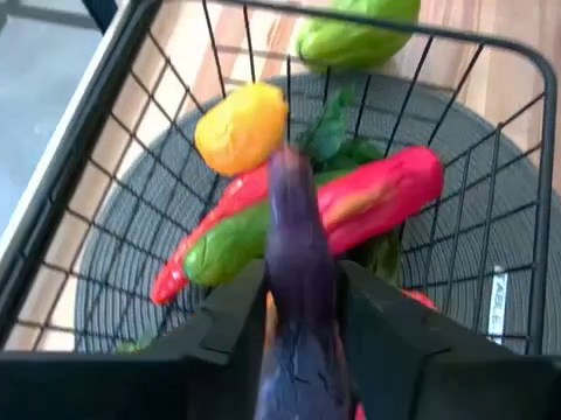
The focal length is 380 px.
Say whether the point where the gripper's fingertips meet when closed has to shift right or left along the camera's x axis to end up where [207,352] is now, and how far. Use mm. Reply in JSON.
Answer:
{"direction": "left", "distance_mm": 19}

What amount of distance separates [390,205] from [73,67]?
1.61 m

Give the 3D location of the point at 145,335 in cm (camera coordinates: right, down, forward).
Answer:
(-9.7, 9.1, 26.9)

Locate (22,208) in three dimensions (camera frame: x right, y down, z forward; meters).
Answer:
(-0.214, -0.001, 0.307)

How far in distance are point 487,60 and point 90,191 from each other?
0.36 metres

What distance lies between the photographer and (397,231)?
269 mm

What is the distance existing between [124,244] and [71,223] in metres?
0.06

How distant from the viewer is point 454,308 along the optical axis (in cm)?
26.2

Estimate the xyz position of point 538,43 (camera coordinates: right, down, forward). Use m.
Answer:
(0.228, -0.147, 0.337)

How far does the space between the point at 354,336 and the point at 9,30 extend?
201.8 cm

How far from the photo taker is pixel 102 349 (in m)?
0.27

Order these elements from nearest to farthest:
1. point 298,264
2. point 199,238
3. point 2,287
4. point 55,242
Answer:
point 298,264 < point 199,238 < point 2,287 < point 55,242

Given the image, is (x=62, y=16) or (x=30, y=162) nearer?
(x=30, y=162)

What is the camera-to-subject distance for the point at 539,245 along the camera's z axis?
0.15 metres

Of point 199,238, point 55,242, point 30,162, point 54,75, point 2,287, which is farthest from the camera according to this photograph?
point 54,75

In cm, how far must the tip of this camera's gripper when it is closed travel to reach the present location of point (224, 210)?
15.2

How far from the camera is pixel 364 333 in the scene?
8.3 cm

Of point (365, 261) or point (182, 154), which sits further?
point (182, 154)

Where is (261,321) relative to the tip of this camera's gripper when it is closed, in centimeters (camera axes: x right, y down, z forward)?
(-1.2, 0.5, -2.5)

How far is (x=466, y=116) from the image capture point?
0.31 metres

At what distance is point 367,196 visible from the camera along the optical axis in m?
0.22

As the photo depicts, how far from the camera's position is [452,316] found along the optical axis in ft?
0.85

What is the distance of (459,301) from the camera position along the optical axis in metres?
0.26

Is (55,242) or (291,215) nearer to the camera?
(291,215)

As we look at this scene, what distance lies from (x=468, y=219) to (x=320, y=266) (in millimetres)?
226

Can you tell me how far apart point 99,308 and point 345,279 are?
0.802 feet

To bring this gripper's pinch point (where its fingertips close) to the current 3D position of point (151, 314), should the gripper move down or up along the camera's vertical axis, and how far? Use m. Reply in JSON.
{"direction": "down", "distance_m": 0.057}
